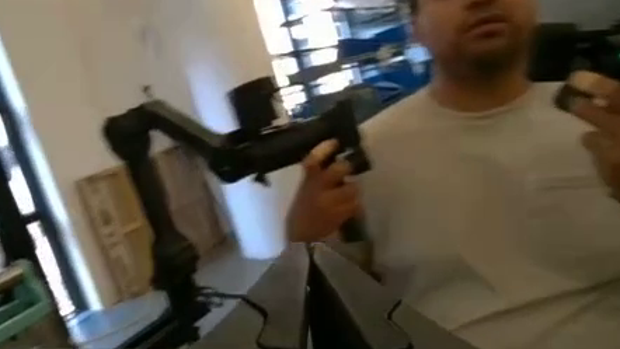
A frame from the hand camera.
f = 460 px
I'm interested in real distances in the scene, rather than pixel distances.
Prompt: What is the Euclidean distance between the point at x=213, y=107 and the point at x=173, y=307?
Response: Close to 2.95 metres.

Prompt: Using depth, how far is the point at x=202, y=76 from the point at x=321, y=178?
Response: Around 3.25 metres, point to point.

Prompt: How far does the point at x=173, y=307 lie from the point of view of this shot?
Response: I'd say 0.85 metres.

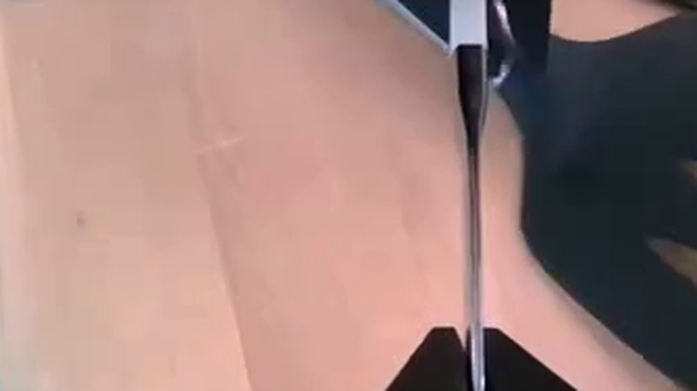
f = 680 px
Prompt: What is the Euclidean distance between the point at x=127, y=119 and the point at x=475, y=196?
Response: Close to 0.10 metres.

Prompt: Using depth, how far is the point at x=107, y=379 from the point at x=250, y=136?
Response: Around 0.07 metres, point to point.

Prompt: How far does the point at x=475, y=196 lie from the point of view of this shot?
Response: I'd say 0.17 metres.

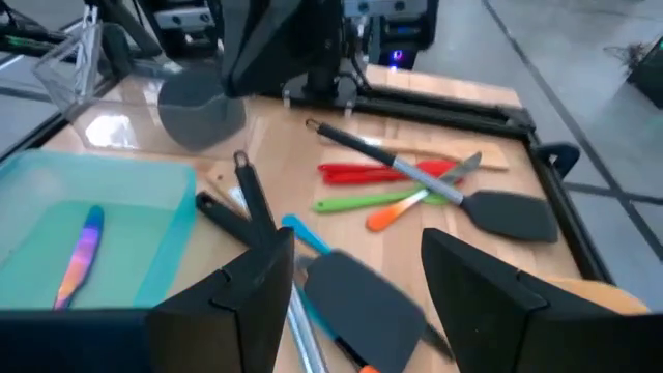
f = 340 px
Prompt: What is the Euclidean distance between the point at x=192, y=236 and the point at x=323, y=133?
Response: Close to 0.21 metres.

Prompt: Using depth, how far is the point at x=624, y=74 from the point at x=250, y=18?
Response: Around 4.10 metres, point to point.

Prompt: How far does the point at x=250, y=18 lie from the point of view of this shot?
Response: I'd say 0.17 metres.

